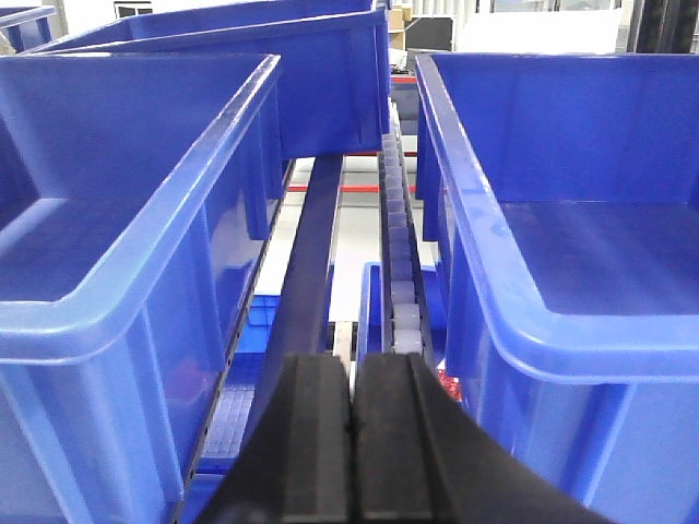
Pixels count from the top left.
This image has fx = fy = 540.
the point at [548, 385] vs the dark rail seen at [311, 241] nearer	the point at [548, 385]
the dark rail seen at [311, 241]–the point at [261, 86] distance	16.1 centimetres
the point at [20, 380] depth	19.4 centimetres
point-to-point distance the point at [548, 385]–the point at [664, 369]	3.9 centimetres
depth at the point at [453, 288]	34.8 centimetres
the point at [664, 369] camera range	17.0 centimetres
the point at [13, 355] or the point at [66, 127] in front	the point at [13, 355]
